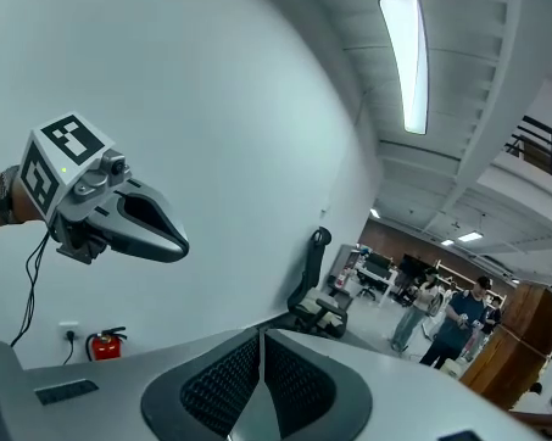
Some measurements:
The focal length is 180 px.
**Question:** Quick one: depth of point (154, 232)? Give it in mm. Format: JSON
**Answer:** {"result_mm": 170}

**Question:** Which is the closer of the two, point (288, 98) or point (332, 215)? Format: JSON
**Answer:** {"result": "point (288, 98)"}

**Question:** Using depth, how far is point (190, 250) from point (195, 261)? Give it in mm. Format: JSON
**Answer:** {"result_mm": 75}

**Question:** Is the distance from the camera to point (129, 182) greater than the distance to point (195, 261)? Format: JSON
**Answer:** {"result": false}

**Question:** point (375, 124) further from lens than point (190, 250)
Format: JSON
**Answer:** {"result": true}

